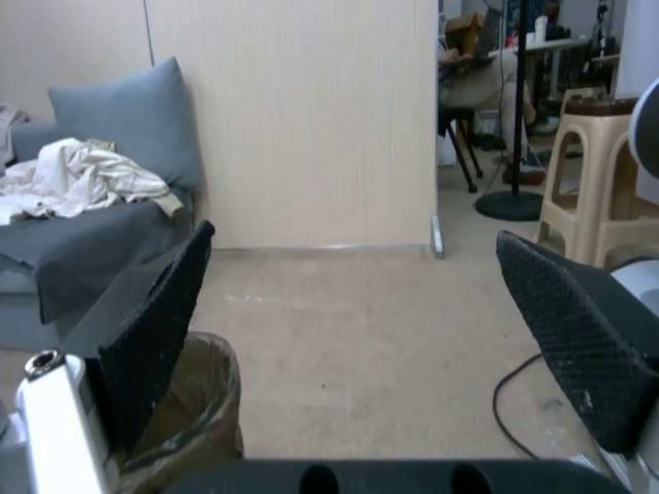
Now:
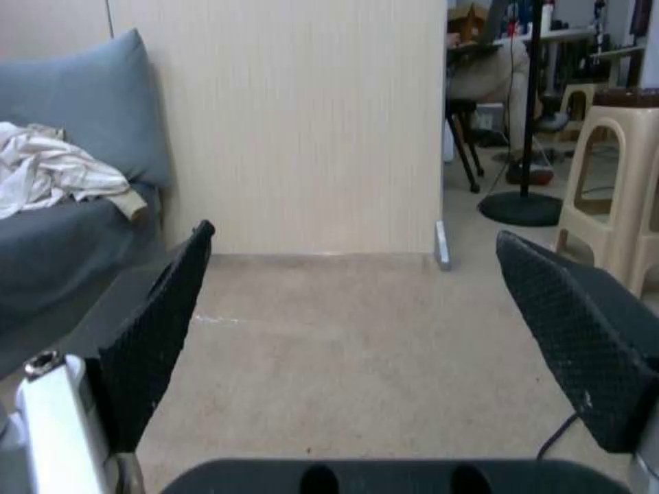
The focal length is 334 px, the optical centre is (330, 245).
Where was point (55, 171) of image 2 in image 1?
[111, 177]
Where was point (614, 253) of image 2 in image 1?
[580, 238]
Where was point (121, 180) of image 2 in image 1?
[162, 185]
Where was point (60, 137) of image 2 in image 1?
[112, 149]
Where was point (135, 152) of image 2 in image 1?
[173, 161]
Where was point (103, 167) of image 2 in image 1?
[148, 173]
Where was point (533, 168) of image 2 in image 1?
[525, 169]
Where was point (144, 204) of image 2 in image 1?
[181, 204]
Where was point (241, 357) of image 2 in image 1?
[267, 325]
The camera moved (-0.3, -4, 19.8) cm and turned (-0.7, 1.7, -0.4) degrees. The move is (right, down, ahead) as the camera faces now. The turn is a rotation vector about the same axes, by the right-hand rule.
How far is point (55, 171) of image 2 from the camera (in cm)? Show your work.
Same point in image 1: (111, 177)
Lens distortion: small, but non-square pixels can throw off triangulation
Depth ≈ 108.3 cm
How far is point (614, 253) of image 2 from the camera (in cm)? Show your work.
Same point in image 1: (580, 238)
Lens distortion: small
With the camera's turn undone = (580, 238) rotated by (0.7, -1.7, 0.4) degrees = (565, 236)
Shift in x = 565 - 614 = -49 px
Pixels from centre = 565 - 330 = 235 px
Depth = (focal length · move right - pixels from centre · move ahead) / shift = (334 · (-0.3) - 235 · 19.8) / (-49) = (-100.2 - 4653) / (-49) = -4753.2 / (-49) = 97.0 cm
